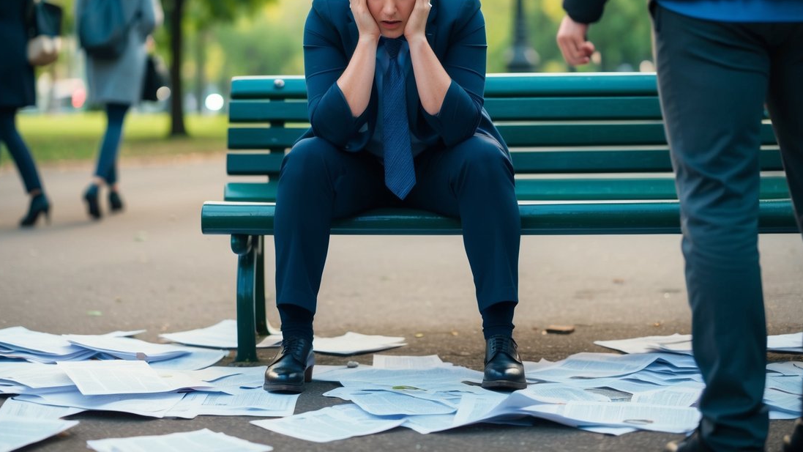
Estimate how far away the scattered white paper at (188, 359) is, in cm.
408.6
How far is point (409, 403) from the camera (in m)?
3.410
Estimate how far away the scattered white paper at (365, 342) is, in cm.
441.4
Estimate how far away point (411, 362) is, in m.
4.000
